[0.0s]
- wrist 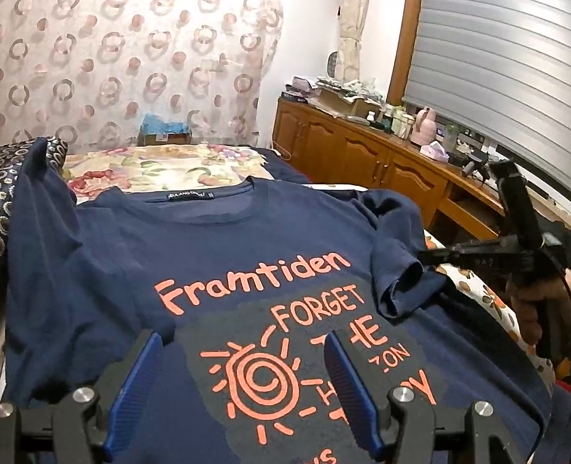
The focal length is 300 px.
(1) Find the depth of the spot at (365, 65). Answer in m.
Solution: 1.941
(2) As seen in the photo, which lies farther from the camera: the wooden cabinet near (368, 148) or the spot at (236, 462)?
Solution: wooden cabinet near (368, 148)
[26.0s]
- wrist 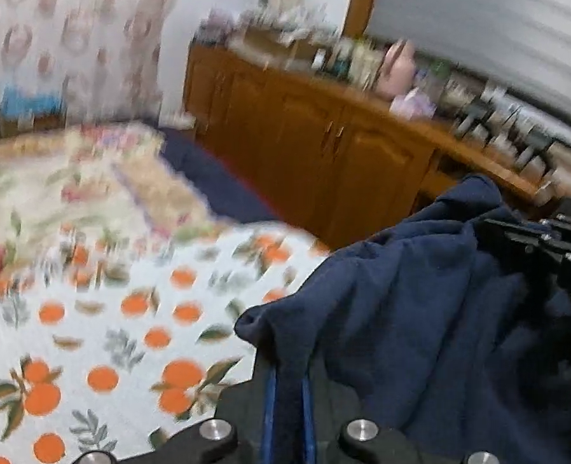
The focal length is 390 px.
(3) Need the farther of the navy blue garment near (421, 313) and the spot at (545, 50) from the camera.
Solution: spot at (545, 50)
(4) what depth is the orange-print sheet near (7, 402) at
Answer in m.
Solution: 0.185
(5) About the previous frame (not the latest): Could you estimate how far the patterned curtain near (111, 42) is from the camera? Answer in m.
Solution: 1.377
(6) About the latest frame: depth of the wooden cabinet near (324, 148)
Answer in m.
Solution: 1.484
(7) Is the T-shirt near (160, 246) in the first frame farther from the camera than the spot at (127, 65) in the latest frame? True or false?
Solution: false
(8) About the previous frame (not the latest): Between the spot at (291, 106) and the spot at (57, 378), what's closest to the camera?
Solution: spot at (57, 378)
